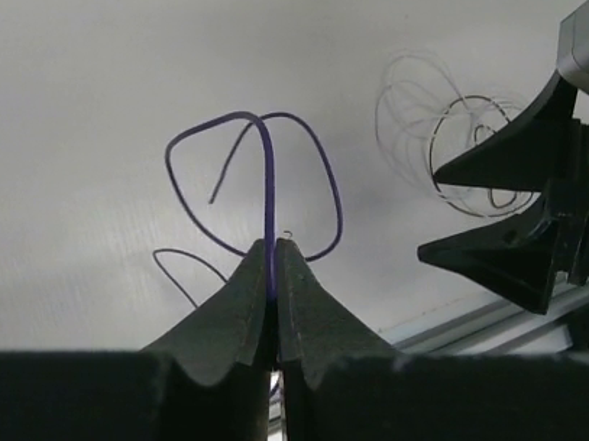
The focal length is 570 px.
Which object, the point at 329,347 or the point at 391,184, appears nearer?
the point at 329,347

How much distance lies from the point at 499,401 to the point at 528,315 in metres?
0.553

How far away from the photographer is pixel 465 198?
0.518 metres

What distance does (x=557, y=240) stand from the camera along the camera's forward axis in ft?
0.926

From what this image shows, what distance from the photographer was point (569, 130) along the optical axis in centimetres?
32.6

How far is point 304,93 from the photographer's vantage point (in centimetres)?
46.5

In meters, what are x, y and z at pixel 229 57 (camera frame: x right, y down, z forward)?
(-0.055, -0.131, 0.442)

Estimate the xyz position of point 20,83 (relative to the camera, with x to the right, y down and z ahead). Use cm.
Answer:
(-19.4, -9.6, 38.1)

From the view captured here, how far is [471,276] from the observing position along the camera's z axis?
1.147ft

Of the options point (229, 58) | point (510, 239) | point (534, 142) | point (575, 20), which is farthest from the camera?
point (229, 58)

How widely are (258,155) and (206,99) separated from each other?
0.060 m

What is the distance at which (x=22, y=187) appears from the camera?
0.377 m

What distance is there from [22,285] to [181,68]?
19.4 cm

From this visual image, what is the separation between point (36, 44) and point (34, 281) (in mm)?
168

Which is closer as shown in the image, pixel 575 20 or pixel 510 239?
pixel 575 20

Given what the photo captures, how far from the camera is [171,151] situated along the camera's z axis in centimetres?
41.9

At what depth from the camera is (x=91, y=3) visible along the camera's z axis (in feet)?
1.324

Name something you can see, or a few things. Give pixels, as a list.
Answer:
- thin purple-dark cable [269, 171]
